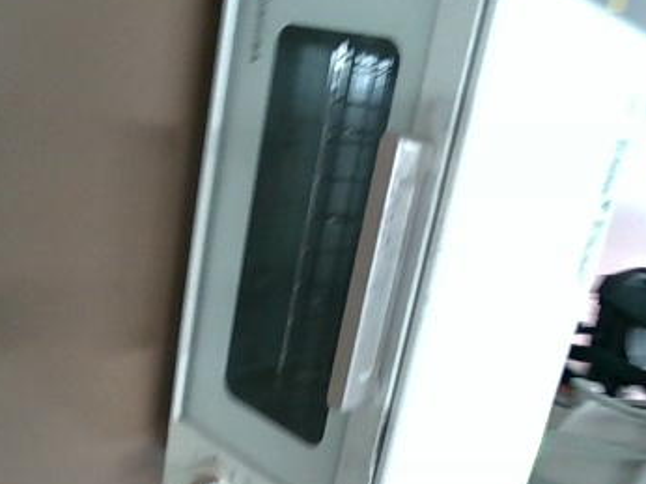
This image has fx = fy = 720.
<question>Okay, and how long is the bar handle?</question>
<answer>132 mm.</answer>
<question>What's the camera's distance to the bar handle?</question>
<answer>333 mm.</answer>
